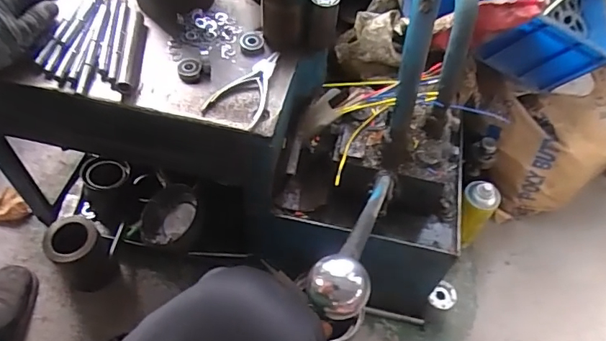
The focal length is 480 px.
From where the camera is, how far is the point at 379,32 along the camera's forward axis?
2.519ft

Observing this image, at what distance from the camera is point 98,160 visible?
0.936 metres

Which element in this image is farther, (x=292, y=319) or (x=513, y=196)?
(x=513, y=196)

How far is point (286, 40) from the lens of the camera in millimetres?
678

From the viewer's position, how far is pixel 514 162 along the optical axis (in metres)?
0.937

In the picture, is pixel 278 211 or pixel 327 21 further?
pixel 278 211

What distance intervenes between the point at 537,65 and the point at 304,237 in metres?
0.537

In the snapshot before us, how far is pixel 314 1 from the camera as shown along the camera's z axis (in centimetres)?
61.0

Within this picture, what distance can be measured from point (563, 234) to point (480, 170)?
0.841 feet

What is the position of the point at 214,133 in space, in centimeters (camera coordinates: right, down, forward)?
(-11.0, -4.6, 59.0)

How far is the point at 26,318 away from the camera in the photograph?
81.4 cm

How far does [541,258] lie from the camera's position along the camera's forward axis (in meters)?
0.973

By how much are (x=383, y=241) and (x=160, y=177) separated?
472 mm

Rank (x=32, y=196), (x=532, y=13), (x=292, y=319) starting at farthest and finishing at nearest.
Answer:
(x=32, y=196) → (x=532, y=13) → (x=292, y=319)

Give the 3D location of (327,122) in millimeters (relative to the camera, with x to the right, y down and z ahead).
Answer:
(37, -72, 717)

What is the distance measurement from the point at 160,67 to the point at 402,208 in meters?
0.402

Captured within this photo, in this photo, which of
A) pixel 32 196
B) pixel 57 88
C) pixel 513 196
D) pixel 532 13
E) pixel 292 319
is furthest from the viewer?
pixel 513 196

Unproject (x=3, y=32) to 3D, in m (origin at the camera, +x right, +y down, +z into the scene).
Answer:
(-0.357, -0.165, 0.569)

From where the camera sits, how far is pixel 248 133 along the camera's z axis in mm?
573

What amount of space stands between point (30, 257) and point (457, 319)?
815mm

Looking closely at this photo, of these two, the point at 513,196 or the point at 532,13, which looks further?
the point at 513,196

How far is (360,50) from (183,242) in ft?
1.553

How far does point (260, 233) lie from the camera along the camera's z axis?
0.762 metres
